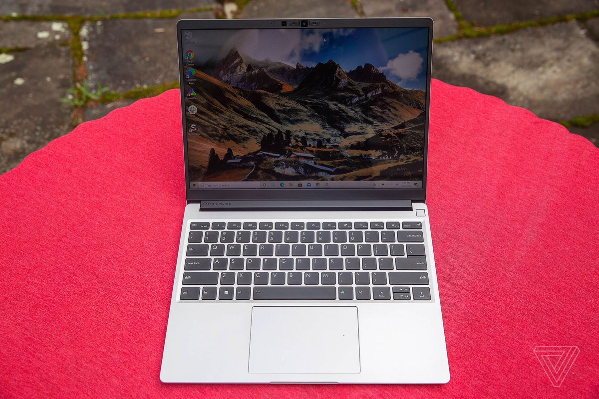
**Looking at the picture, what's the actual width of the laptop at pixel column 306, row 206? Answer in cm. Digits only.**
27.4

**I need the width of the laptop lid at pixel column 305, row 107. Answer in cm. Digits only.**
28.9

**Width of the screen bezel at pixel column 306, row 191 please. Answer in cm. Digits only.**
29.9

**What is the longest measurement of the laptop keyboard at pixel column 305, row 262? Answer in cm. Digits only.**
27.6

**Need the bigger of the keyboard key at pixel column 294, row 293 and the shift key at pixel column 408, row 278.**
keyboard key

